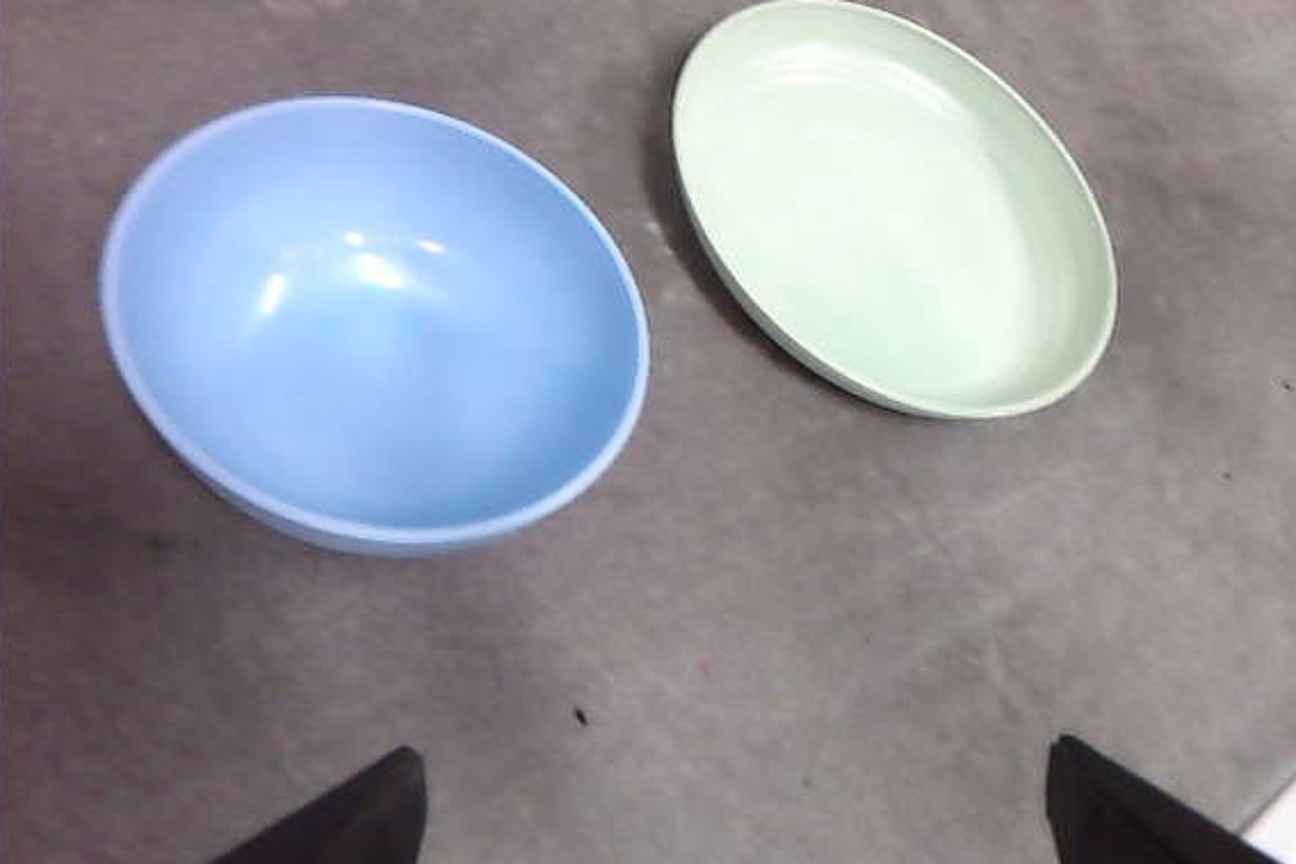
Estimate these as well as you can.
To centre the green plate at column 888, row 208 in the photo, should the camera be panned right or left? Answer: right
To centre the green plate at column 888, row 208 by extending the frame, which side should I extend, left or right? Answer: right
